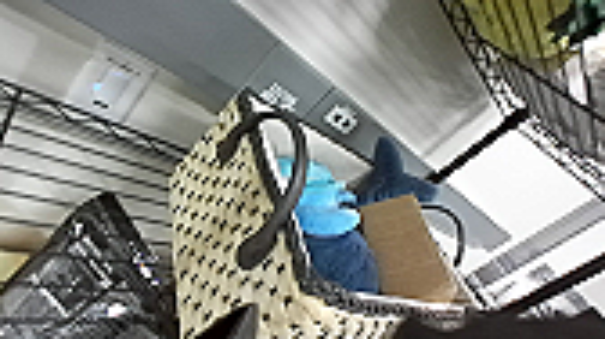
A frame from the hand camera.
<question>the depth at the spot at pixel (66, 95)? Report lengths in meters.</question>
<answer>0.45 m</answer>
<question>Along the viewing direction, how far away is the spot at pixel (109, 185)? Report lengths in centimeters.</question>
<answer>58 cm</answer>
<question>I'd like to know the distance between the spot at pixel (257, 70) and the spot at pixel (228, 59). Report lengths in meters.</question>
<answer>0.04 m</answer>
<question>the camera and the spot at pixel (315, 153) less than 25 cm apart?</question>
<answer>no</answer>
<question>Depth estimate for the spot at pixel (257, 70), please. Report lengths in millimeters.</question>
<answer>470 mm</answer>
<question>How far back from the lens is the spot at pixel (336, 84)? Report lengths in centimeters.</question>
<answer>59 cm</answer>
